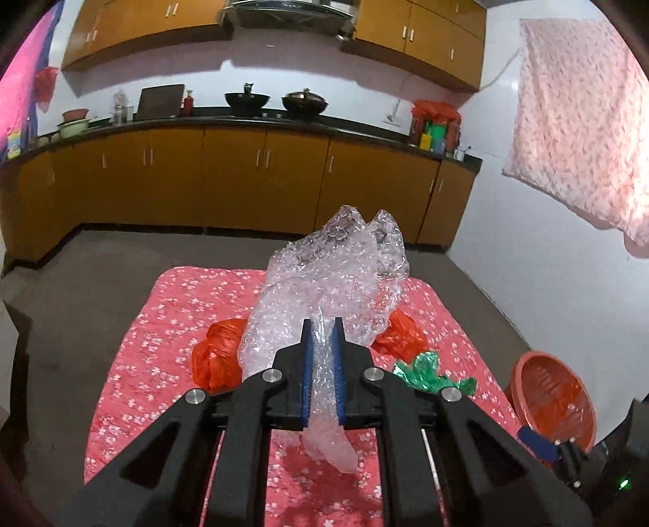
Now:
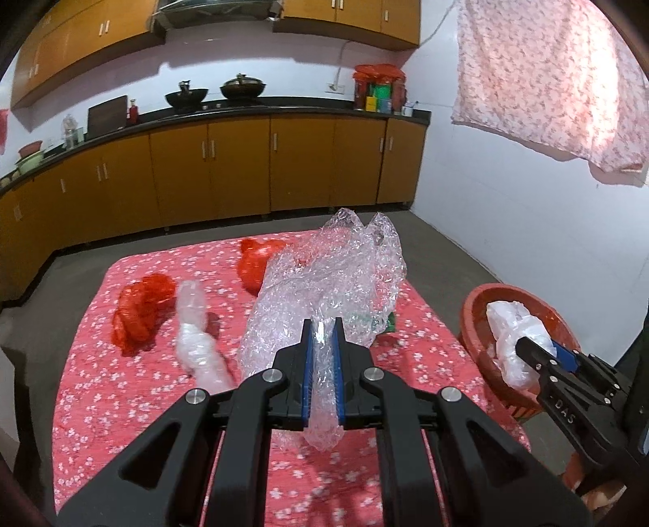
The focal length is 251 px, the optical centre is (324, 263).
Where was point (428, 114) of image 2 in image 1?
[479, 161]
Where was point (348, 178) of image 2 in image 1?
[394, 213]
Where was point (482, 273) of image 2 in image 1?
[506, 326]
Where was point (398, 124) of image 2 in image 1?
[450, 167]
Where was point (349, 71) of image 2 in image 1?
[408, 105]
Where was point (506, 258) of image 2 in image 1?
[532, 317]
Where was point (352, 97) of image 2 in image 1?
[407, 132]
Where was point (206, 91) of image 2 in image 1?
[267, 98]
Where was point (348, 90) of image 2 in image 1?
[404, 123]
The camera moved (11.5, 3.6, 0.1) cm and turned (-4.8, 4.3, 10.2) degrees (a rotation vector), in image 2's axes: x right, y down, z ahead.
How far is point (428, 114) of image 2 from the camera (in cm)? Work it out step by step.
Match in image 1: (479, 161)
Lens distortion: too large to triangulate
Depth by eye ≈ 154.1 cm
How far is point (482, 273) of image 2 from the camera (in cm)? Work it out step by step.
Match in image 1: (506, 326)
Lens distortion: too large to triangulate
Depth by eye ≈ 132.3 cm
